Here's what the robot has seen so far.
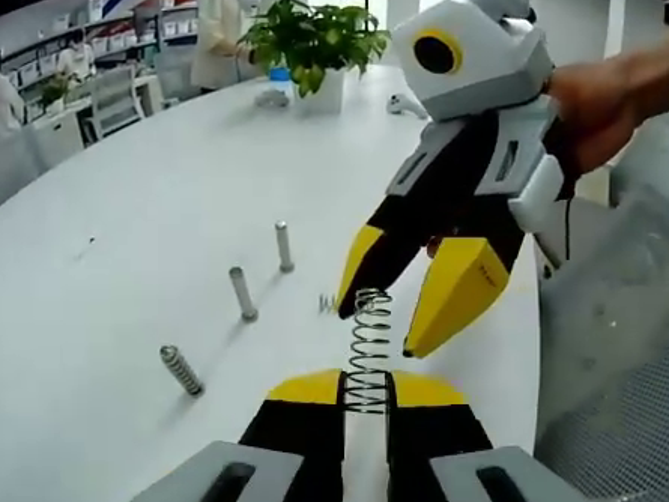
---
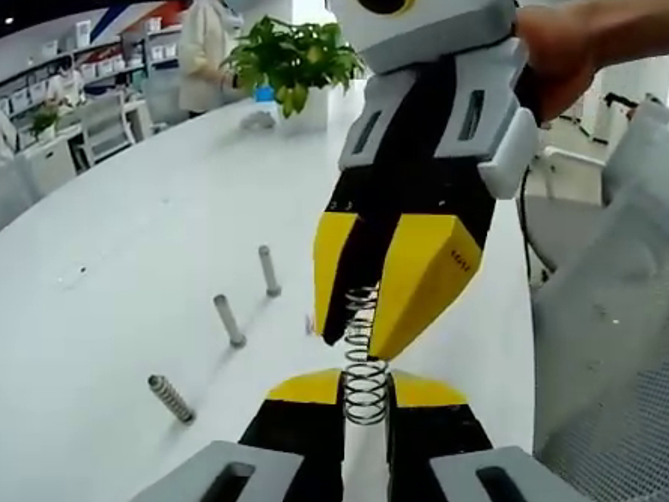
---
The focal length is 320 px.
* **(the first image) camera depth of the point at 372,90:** 1063 mm
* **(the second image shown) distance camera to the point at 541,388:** 225 mm
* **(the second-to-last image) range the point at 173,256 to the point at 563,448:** 458 mm
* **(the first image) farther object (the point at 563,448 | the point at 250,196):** the point at 250,196
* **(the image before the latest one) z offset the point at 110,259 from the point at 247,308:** 79 mm
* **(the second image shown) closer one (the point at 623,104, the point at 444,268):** the point at 444,268
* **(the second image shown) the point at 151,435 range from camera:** 202 mm
